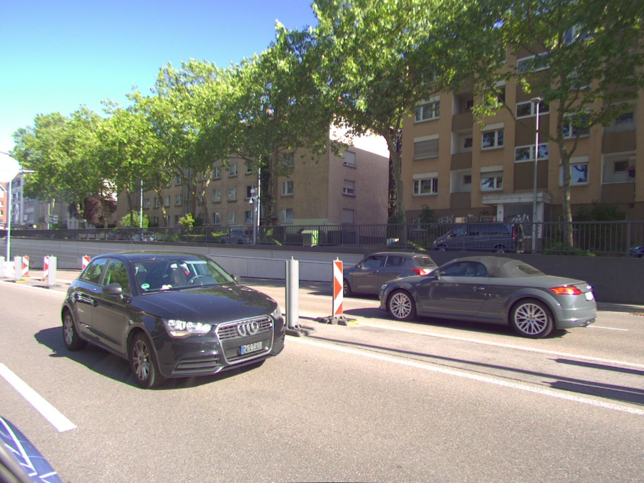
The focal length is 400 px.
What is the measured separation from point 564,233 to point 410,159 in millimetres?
12071

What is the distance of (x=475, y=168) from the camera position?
27.4m

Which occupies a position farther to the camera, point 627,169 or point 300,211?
point 300,211

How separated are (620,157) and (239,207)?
117 feet

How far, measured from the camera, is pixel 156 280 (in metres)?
6.61

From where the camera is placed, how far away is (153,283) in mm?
6535

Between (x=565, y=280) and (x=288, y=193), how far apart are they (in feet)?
117

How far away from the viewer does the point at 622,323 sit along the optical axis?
5818mm

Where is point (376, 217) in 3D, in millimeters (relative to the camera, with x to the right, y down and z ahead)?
(5863, -2507, 42494)

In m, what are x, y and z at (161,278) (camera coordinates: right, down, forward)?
(-2.61, 0.59, 6.62)

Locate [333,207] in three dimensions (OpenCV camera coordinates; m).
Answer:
(1.14, -3.11, 37.38)

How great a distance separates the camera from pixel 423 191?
3047 cm

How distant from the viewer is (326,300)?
41.8ft

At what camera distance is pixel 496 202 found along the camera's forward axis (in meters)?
24.4

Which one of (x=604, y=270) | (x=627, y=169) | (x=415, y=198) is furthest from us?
(x=415, y=198)

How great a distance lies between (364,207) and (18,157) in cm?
5089

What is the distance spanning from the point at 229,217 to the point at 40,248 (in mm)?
24349

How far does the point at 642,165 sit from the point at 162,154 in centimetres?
3468

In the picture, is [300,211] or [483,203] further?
[300,211]

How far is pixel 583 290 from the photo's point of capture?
606 centimetres

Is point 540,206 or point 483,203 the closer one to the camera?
point 540,206

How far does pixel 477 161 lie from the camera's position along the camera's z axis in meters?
27.3

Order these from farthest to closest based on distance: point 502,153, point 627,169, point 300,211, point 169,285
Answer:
point 300,211 → point 502,153 → point 627,169 → point 169,285
